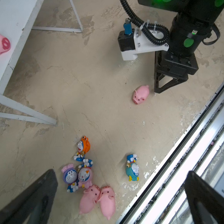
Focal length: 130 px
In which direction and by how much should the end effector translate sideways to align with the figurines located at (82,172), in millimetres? Left: 80 millimetres
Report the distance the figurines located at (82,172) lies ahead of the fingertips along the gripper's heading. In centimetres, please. About 12.1 centimetres
